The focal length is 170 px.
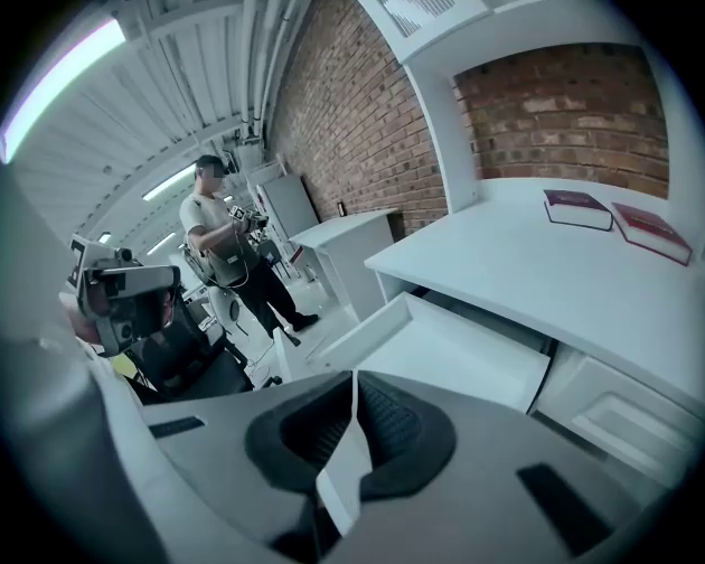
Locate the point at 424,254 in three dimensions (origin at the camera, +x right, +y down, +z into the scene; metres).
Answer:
(0.144, -0.055, 0.320)

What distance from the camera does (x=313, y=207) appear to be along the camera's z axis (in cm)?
237.2

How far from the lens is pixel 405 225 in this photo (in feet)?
3.665

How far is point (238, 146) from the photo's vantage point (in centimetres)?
208.1

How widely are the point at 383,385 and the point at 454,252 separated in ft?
0.962

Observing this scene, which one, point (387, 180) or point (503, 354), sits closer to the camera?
point (503, 354)

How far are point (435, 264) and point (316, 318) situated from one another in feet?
4.976

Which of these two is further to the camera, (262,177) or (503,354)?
(262,177)

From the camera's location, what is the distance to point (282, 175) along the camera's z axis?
237.3 centimetres

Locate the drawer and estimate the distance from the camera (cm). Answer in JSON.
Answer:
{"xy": [442, 342], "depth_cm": 35.7}

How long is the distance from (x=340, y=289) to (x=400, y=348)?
1.044 meters

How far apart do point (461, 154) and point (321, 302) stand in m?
1.746

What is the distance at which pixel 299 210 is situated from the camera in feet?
7.030

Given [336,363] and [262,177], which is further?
[262,177]

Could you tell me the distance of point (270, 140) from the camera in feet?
7.595

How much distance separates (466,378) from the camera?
0.267m

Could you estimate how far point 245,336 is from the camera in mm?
2005

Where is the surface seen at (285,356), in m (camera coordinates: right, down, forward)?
(-0.107, 0.120, 0.248)
